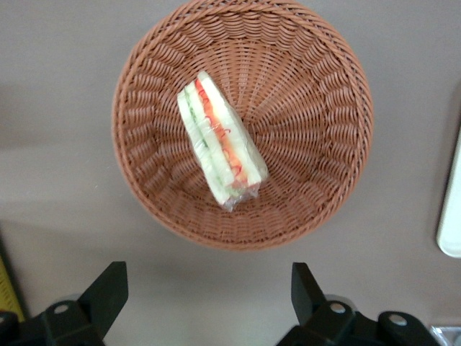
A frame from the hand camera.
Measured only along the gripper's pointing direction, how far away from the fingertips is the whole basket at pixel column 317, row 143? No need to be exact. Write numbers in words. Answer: Two hundred four millimetres.
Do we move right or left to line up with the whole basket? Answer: Right.
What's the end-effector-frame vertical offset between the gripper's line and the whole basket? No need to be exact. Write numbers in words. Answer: Up by sixty-one millimetres.
